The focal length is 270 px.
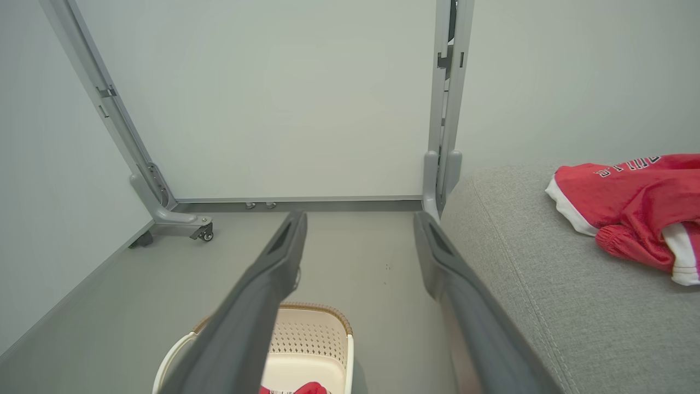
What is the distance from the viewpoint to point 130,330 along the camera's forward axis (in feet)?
2.275

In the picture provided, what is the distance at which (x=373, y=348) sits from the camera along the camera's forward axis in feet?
1.973

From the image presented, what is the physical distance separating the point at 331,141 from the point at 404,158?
0.792 feet

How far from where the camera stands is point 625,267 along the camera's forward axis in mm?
263

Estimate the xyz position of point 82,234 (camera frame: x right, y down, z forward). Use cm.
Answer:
(-76.1, 5.1, 71.7)

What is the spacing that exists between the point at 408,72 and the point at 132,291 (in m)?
1.045

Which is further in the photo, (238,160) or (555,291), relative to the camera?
(238,160)

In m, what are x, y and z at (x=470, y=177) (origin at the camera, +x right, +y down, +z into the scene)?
(0.229, -0.077, 0.511)

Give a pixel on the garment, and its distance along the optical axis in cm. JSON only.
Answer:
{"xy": [629, 203], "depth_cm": 27.0}

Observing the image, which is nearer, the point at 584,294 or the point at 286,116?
the point at 584,294

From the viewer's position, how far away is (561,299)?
10.40 inches

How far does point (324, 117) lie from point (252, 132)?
0.802 ft

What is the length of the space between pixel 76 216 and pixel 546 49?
1.312 meters

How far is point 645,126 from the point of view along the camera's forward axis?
27.45 inches

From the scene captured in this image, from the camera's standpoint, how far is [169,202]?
1056 millimetres

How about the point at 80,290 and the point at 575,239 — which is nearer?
the point at 575,239

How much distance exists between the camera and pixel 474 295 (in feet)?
0.235

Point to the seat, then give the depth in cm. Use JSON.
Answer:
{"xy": [536, 262], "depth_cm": 30.7}

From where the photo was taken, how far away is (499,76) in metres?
0.684
